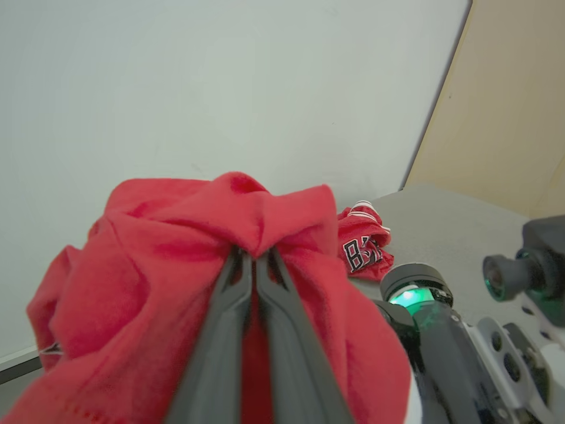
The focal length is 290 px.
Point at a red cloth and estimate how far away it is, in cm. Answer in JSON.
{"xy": [362, 233], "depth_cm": 49.3}
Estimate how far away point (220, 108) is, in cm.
67.5
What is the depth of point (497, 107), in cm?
116.3
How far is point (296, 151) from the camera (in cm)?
92.4
